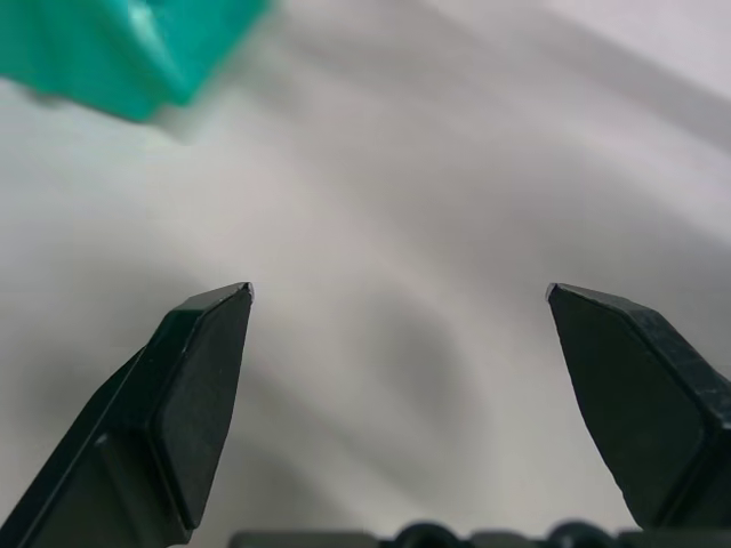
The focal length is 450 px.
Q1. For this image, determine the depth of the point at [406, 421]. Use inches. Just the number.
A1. 5.1

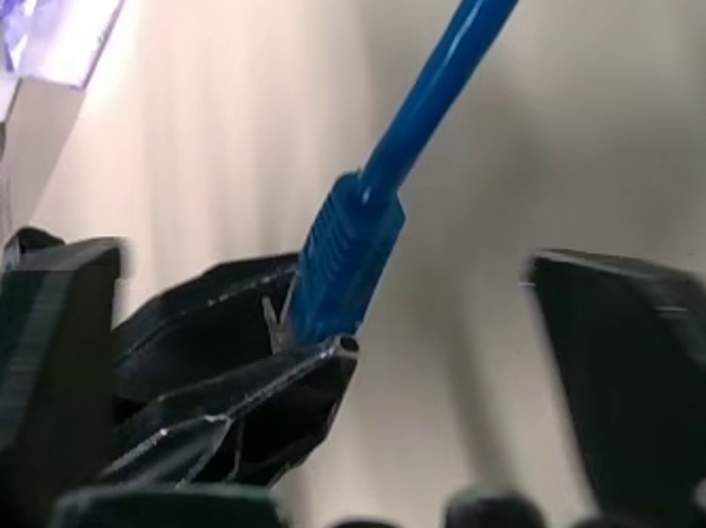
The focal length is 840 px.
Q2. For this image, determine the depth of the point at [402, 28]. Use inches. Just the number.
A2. 8.7

